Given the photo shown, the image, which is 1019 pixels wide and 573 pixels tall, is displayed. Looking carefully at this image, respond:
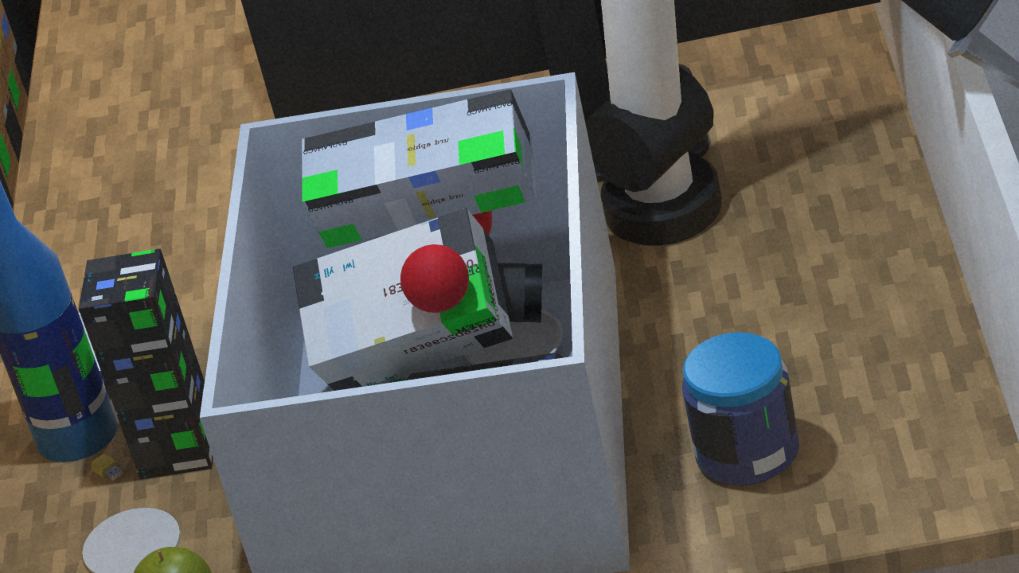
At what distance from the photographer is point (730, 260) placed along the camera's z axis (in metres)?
2.487

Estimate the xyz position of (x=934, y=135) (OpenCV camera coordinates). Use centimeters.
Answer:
(37.9, -13.5, 243.1)

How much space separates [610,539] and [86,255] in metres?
0.751

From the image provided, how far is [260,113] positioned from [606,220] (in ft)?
1.509

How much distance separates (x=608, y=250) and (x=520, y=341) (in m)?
0.117

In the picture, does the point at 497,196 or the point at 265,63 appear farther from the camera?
the point at 265,63

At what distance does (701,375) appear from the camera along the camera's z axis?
2209mm

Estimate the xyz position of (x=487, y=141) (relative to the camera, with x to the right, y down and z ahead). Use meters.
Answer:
(-0.019, -0.123, 2.301)

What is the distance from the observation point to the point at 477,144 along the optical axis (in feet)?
7.552

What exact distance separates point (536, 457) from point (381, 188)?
12.50 inches

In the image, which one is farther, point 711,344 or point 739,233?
point 739,233

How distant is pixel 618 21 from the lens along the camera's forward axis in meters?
2.393

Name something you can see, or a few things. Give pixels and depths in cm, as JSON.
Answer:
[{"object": "box", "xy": [417, 168], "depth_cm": 230.5}]

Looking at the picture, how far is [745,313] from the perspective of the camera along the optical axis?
7.945ft

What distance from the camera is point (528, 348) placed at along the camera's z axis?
95.65 inches

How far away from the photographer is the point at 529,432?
210.3 centimetres

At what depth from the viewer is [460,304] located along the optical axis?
2266mm

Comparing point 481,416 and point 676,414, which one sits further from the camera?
point 676,414
